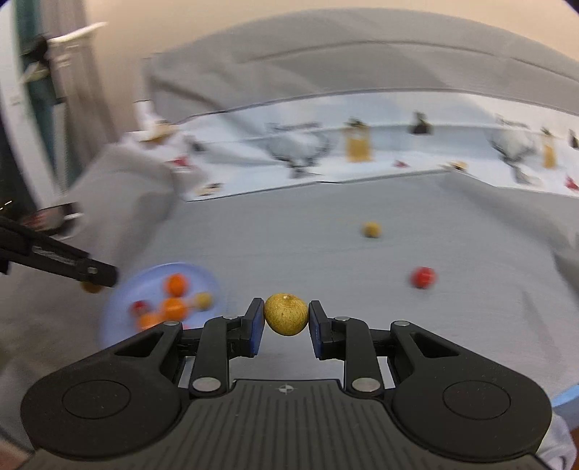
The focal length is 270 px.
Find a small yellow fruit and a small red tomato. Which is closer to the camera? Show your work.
Small yellow fruit: at (284, 310), depth ≈ 12.8 cm
Small red tomato: at (423, 278), depth ≈ 34.7 cm
Comparison: 12.8 < 34.7
Closer to the camera: small yellow fruit
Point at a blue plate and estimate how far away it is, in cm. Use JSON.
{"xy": [119, 325], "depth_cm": 34.8}
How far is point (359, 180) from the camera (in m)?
0.591
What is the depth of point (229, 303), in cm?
38.9
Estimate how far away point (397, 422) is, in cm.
4.3
